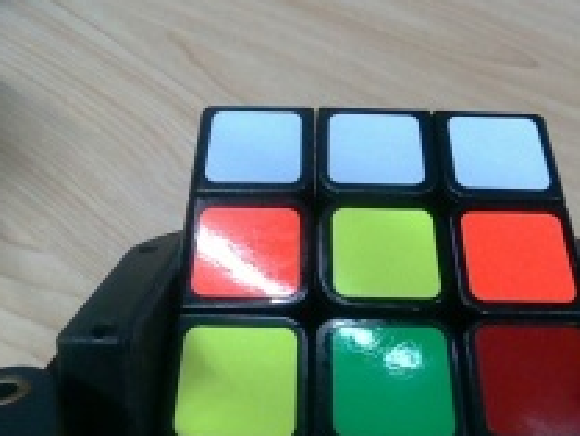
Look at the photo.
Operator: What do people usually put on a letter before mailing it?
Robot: A postage stamp
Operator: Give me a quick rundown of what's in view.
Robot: A scrambled puzzle cube with colored stickers and a black body fills the lower right, partly cut off by the frame. A black gripper part sits against its left side. The background is a light surface with a wood-grain look.
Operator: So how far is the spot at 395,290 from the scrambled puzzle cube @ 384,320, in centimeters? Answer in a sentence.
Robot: The actual distance between the spot at 395,290 and the scrambled puzzle cube @ 384,320 is close to 0.4 centimetres.
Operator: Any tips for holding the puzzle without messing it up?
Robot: Grip it squarely on opposite sides with even, moderate force so no layer twists.
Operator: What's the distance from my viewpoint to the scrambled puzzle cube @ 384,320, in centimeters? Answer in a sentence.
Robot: Seen from the camera, the scrambled puzzle cube @ 384,320 lies at a depth of 7.0 centimetres.
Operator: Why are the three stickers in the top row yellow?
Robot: They aren't yellow, they're a pale bluish white.
